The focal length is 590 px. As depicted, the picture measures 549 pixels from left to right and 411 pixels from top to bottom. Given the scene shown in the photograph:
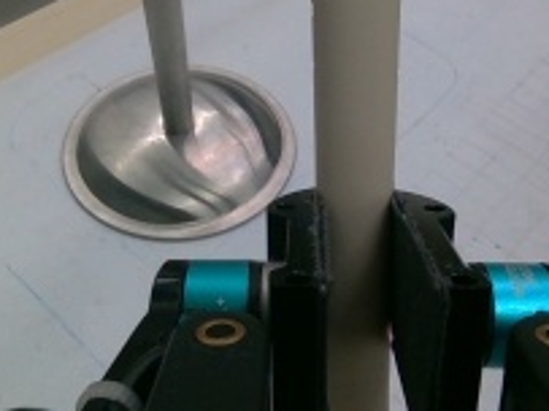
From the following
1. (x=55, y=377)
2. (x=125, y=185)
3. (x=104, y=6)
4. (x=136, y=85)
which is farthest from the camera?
(x=104, y=6)

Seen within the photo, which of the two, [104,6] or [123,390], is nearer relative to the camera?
[123,390]

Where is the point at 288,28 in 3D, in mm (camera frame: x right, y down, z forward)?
(11, -140, 465)

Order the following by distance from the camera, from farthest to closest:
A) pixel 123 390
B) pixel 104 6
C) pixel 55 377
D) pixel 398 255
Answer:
1. pixel 104 6
2. pixel 55 377
3. pixel 398 255
4. pixel 123 390

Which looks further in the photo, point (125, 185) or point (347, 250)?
point (125, 185)

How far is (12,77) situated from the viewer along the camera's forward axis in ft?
1.38

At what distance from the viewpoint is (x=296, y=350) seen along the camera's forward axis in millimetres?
77

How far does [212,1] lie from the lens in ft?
1.58

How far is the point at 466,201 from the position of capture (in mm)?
370

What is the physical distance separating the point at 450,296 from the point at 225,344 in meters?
0.03

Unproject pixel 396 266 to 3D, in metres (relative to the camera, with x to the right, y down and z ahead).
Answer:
(0.021, 0.010, 0.098)

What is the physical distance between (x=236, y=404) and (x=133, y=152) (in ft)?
1.08

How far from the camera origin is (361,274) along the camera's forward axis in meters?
0.10

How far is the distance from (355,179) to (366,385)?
0.122ft

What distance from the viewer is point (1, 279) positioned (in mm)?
325

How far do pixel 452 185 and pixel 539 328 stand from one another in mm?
319

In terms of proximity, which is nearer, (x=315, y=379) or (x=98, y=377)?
(x=315, y=379)

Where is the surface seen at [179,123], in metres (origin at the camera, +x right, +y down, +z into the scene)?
(-0.058, -0.051, 0.364)

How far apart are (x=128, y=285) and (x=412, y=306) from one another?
26.2cm

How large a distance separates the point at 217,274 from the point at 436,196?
0.31 metres

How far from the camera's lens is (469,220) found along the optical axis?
36.1cm

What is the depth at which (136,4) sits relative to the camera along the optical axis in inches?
18.78

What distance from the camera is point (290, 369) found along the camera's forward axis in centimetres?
7.8
